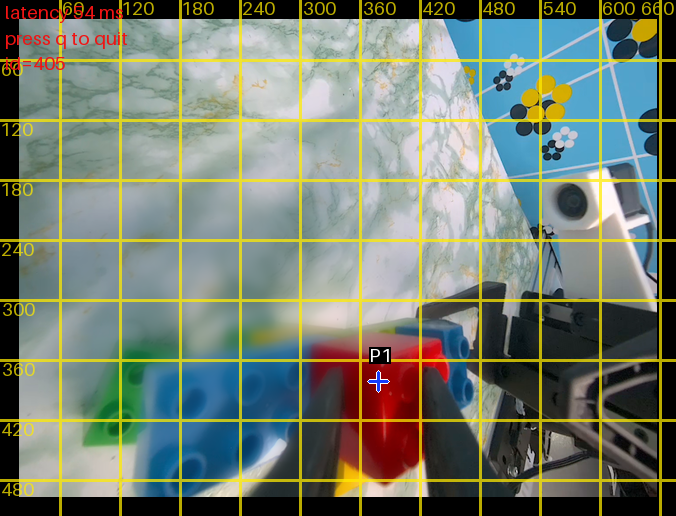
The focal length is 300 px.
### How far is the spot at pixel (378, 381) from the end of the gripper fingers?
0.5 inches

